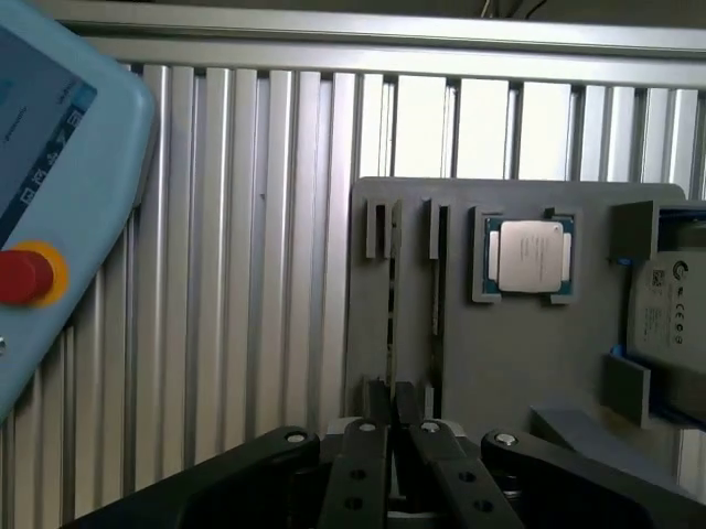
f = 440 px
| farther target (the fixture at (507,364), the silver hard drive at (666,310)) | fixture |
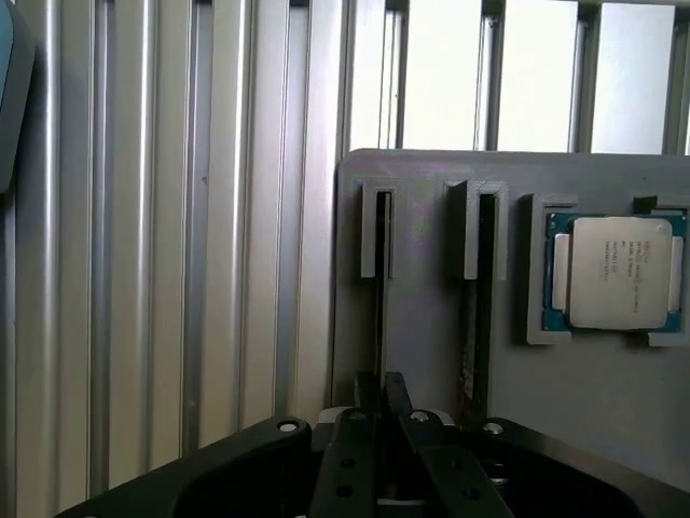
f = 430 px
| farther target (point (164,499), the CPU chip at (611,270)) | CPU chip at (611,270) |
